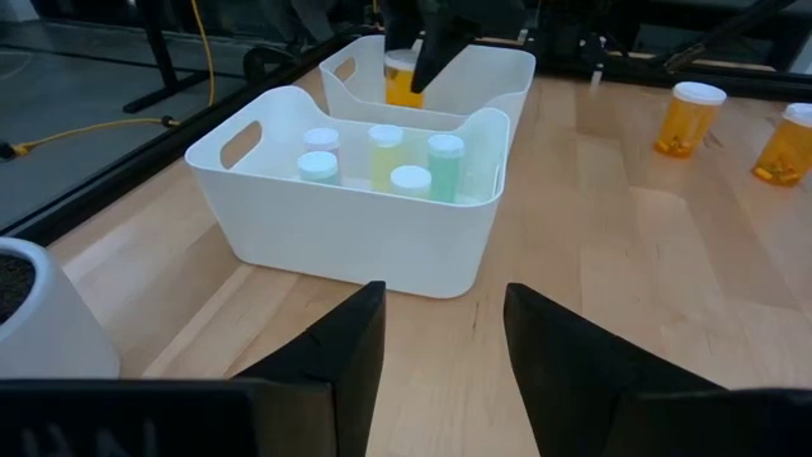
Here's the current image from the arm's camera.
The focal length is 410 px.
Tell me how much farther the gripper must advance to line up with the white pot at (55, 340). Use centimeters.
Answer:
4.9cm
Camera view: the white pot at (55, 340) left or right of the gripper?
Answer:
left
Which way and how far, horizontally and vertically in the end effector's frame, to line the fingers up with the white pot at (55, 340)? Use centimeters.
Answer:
left 16.0cm; down 4.7cm
